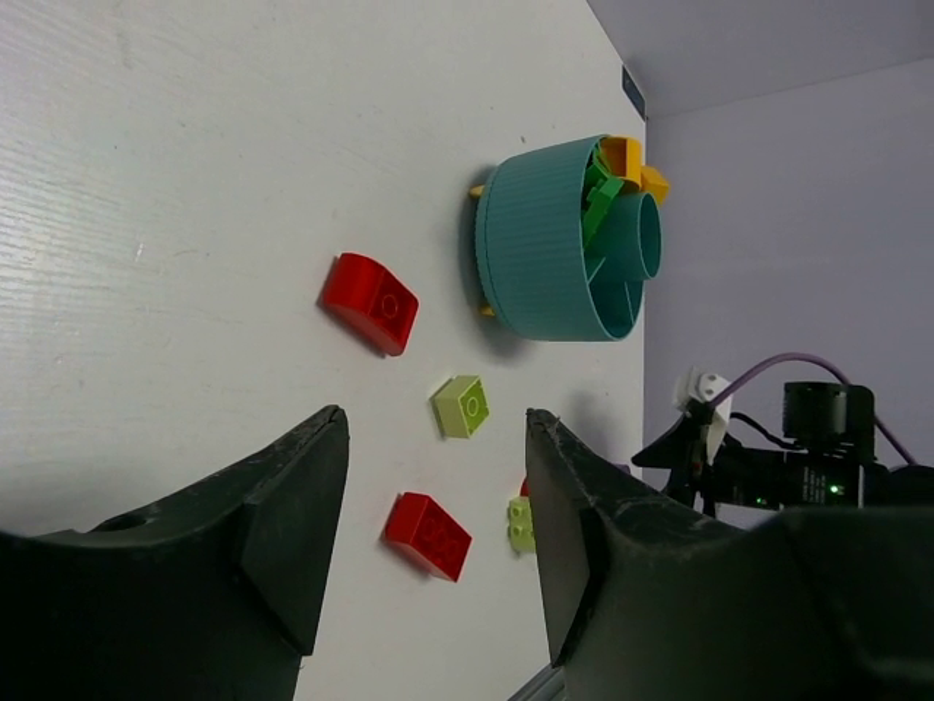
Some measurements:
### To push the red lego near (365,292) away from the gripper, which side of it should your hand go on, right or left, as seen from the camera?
Right

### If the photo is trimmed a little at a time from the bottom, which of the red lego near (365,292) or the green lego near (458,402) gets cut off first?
The green lego

